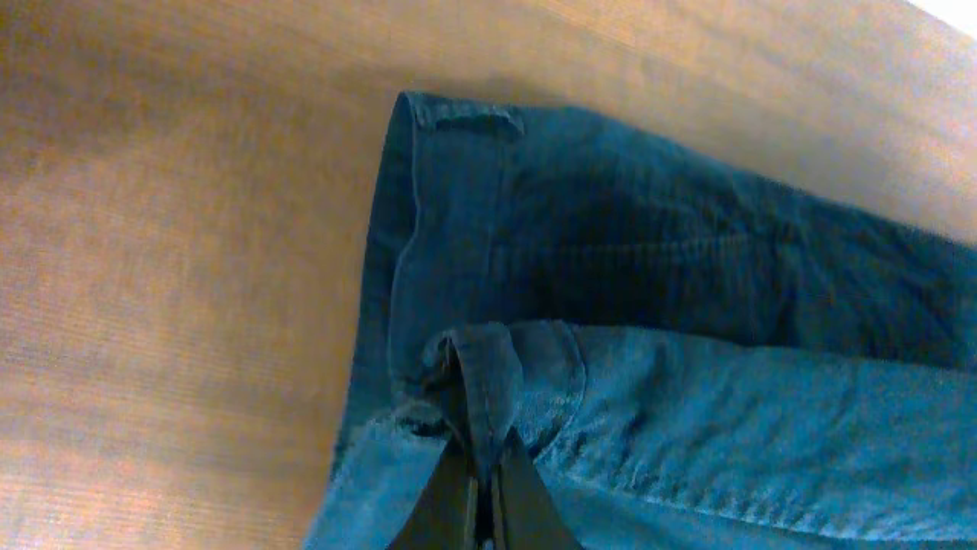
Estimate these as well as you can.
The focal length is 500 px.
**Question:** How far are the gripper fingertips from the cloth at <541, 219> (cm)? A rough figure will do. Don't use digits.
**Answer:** seventeen centimetres

